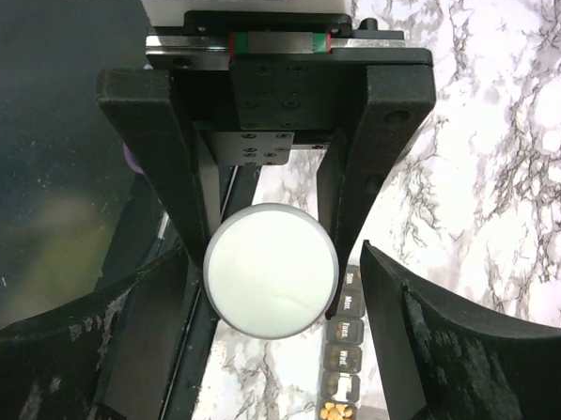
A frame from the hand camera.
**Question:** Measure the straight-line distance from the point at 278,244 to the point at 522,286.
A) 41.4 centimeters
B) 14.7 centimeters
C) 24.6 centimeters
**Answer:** A) 41.4 centimeters

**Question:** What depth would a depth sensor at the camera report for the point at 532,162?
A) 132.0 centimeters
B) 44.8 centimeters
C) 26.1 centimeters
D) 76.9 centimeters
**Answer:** B) 44.8 centimeters

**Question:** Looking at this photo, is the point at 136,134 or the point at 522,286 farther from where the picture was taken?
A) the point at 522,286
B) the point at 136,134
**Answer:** A) the point at 522,286

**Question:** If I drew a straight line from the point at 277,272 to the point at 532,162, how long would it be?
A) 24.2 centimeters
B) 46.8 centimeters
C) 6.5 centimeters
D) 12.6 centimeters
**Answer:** B) 46.8 centimeters

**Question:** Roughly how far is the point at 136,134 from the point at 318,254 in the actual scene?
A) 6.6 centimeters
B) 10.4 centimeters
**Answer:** A) 6.6 centimeters

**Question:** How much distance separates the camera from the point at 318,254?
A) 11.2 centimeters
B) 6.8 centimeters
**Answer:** A) 11.2 centimeters

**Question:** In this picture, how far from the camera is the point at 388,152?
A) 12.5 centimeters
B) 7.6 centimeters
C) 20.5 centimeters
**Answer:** A) 12.5 centimeters

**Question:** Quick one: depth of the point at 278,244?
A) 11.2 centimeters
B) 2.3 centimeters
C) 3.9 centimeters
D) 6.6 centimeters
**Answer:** A) 11.2 centimeters

